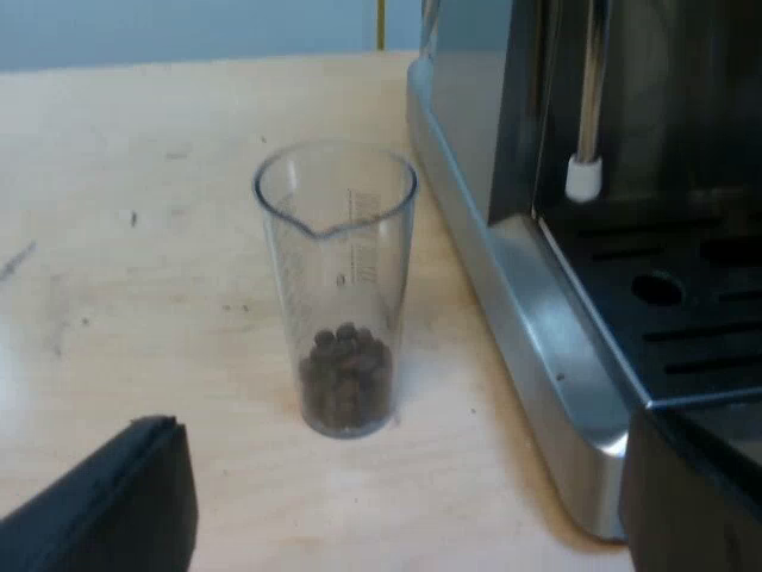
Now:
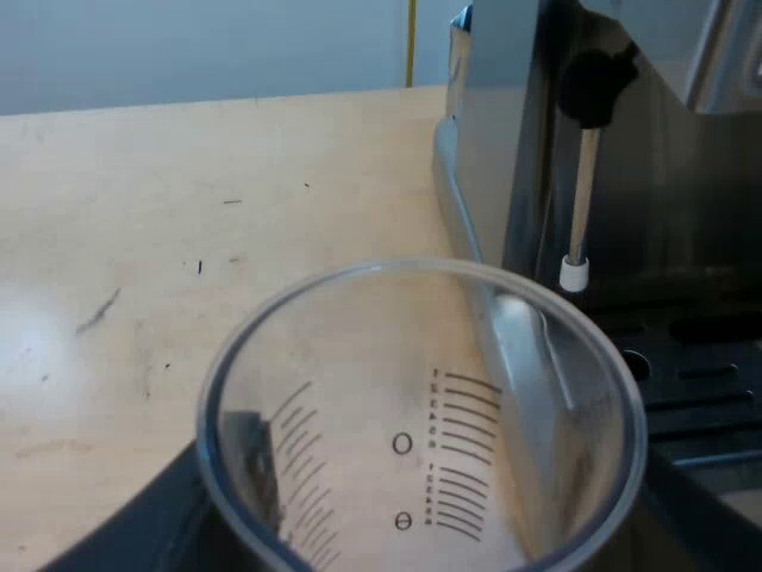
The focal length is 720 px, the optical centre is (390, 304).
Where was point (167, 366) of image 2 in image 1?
[85, 322]
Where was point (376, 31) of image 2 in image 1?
[347, 36]
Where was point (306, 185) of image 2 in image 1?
[263, 140]
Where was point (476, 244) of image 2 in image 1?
[460, 173]
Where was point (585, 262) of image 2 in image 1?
[598, 161]
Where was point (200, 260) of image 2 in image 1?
[135, 212]
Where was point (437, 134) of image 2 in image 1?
[411, 73]
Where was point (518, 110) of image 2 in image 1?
out of view
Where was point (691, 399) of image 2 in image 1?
[733, 323]
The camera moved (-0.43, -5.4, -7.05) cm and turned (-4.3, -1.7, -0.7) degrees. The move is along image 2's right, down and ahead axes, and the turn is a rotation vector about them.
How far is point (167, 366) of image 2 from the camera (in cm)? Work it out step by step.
In image 1: (85, 322)
Lens distortion: small
Without the rotation = (85, 322) rotated by (4.3, 1.7, 0.7) degrees = (110, 264)
Parallax in y = 264 - 366 = -102 px
Pixels from centre = 264 - 304 = -40 px
Depth = (focal length · move down - pixels from centre · move ahead) / parallax = (720 · (-5.4) - (-40) · (-7.05)) / (-102) = (-3888 - 282) / (-102) = -4170 / (-102) = 40.9 cm
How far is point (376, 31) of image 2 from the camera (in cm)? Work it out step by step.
In image 1: (347, 36)
Lens distortion: small
Without the rotation = (347, 36) rotated by (4.3, 1.7, 0.7) degrees = (371, -27)
Parallax in y = -27 - 31 = -58 px
Pixels from centre = -27 - 304 = -331 px
Depth = (focal length · move down - pixels from centre · move ahead) / parallax = (720 · (-5.4) - (-331) · (-7.05)) / (-58) = (-3888 - 2333.55) / (-58) = -6221.55 / (-58) = 107.3 cm
